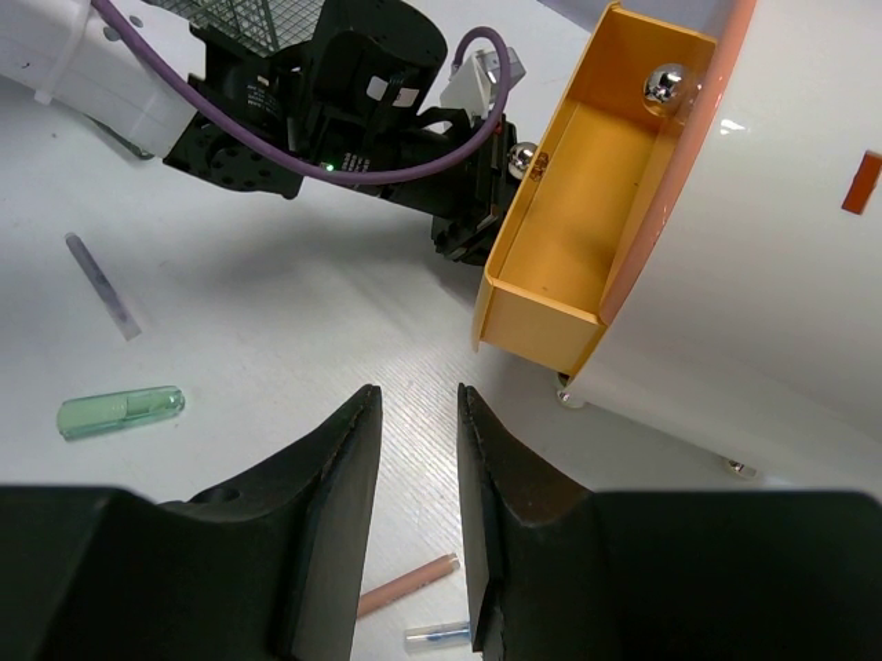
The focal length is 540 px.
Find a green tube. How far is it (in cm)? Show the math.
Location: (87, 416)
Opposite edges: (56, 423), (183, 397)
Size in pixels = √((183 - 56)² + (423 - 397)²) = 130 px
Physical size ≈ 8.8 cm
Depth = focal length × physical size / size in pixels = 540 × 8.8 / 130 = 36.6 cm
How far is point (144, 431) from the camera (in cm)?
38.9
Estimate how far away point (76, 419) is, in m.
0.382
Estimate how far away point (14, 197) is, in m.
0.479
